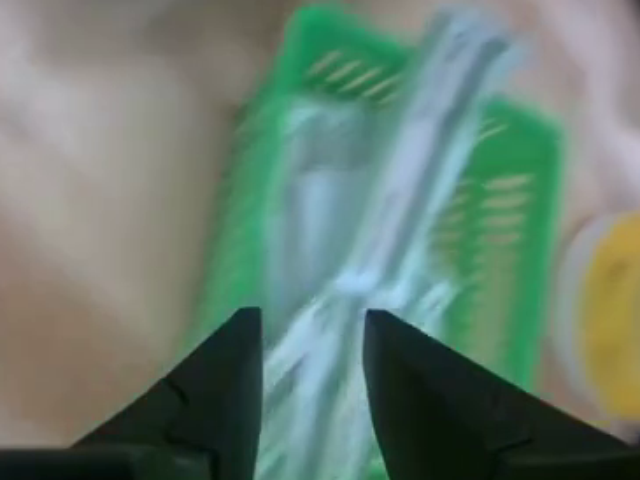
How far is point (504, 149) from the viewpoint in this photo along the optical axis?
21.6 cm

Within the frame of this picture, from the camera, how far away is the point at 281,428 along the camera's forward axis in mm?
173

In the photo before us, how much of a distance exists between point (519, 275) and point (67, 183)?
0.157 metres

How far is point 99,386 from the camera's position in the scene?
0.558 feet

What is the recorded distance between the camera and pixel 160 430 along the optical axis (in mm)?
60

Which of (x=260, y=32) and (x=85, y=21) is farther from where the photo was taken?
(x=260, y=32)

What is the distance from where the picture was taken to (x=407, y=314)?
0.671ft

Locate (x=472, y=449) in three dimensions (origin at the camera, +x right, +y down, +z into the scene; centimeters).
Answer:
(1.7, 2.3, 6.5)

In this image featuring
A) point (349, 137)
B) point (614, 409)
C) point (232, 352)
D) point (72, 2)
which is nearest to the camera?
point (232, 352)

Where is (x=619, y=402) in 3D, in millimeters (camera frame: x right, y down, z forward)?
(126, 69, 254)

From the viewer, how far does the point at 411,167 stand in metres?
0.177

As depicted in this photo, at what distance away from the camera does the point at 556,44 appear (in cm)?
29.2

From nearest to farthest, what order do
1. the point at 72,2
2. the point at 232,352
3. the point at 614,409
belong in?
the point at 232,352 < the point at 72,2 < the point at 614,409

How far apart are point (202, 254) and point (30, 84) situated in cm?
7.5

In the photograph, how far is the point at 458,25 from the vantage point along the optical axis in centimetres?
17.5

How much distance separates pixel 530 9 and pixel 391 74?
13.2 centimetres

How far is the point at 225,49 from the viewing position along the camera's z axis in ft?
0.644

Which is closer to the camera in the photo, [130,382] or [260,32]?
[130,382]

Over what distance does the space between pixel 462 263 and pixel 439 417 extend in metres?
0.153

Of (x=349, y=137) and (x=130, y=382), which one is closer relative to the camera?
(x=130, y=382)

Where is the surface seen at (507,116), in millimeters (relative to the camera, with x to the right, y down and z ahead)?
(64, -43, 203)

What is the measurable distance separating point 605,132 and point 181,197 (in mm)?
234

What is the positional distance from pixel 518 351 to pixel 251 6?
0.154 meters
